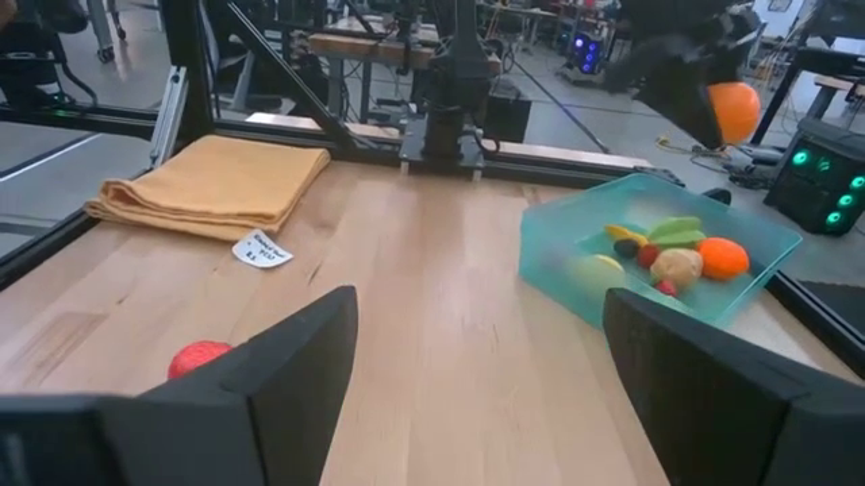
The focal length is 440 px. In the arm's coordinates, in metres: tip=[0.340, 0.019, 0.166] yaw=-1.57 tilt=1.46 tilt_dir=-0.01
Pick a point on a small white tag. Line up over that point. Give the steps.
Small white tag: at (257, 250)
Going straight down, the gripper lands: below the image
Offset right in the image ≈ -0.162 m
Offset up in the image ≈ 0.281 m
Image right, in the arm's axes = (cos(yaw), sin(yaw)) = (cos(-1.57), sin(-1.57)) = (0.001, -1.000)
Image up, in the arm's axes = (-sin(yaw), cos(yaw)) = (1.000, 0.001)
Move = offset right * image right + offset up * image up = -0.162 * (0.001, -1.000) + 0.281 * (1.000, 0.001) = (0.281, 0.162) m
Goal = tip + move = (0.340, 0.019) + (0.281, 0.162) = (0.621, 0.181) m
Length of the move = sqrt(0.281^2 + 0.162^2) = 0.324 m
Lined up to begin with (within 0.02 m)? 0.324 >= 0.02, so no
